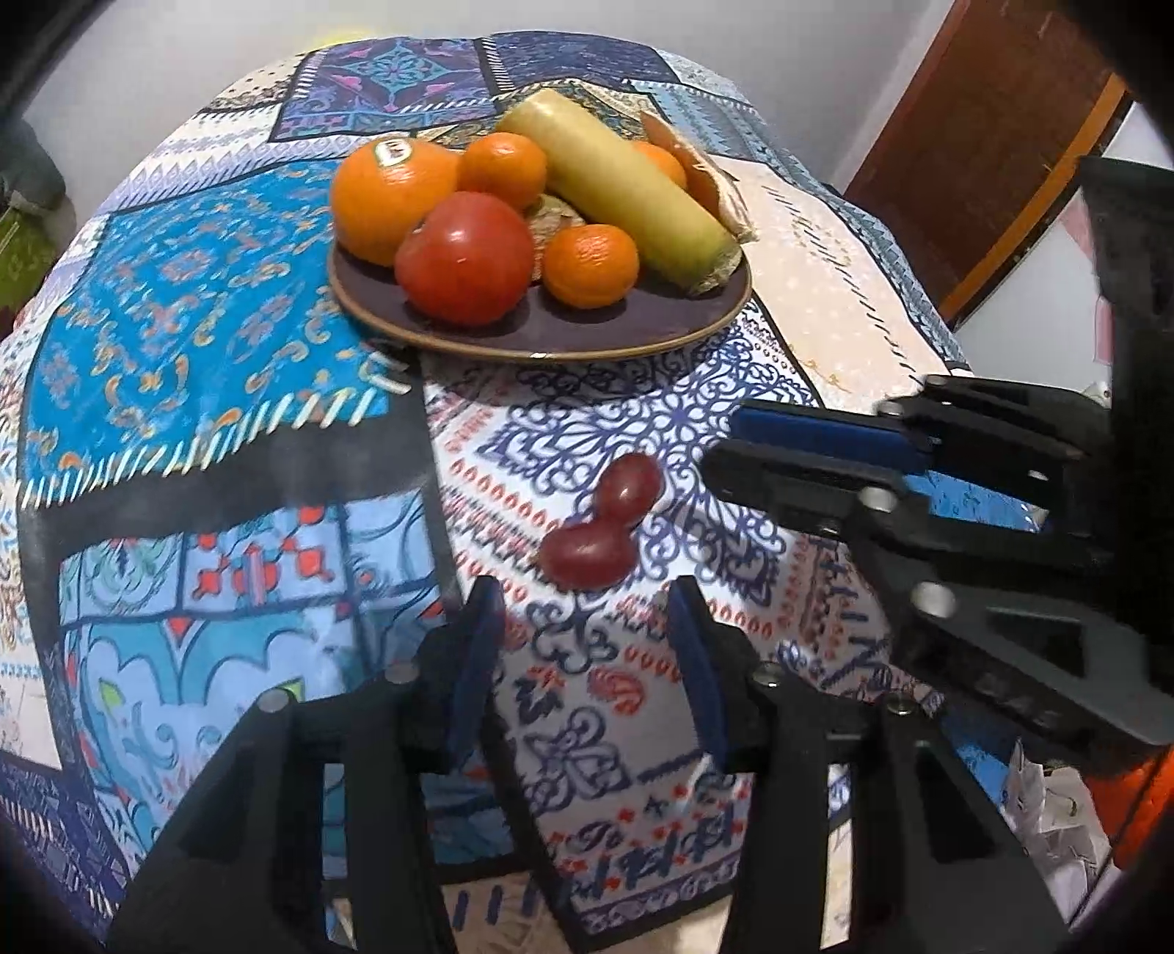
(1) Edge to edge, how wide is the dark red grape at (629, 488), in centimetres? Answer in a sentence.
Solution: The physical width of the dark red grape at (629, 488) comes out to 1.8 centimetres.
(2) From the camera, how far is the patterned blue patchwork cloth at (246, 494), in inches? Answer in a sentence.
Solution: From the viewpoint of this photo, the patterned blue patchwork cloth at (246, 494) is 4.7 inches away.
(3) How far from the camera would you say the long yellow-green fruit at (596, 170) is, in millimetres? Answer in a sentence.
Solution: The estimated depth of the long yellow-green fruit at (596, 170) from the camera is 145 millimetres.
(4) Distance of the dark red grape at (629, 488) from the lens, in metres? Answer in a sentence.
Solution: From the viewpoint of this photo, the dark red grape at (629, 488) is 0.132 metres away.
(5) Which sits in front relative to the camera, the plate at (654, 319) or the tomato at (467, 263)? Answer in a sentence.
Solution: Looking at the plate at (654, 319) and the tomato at (467, 263), the camera sits closer to the tomato.
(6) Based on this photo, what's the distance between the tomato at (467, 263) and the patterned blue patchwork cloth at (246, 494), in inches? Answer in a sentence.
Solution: In the real scene, the tomato at (467, 263) and the patterned blue patchwork cloth at (246, 494) are separated by 4.1 inches, point to point.
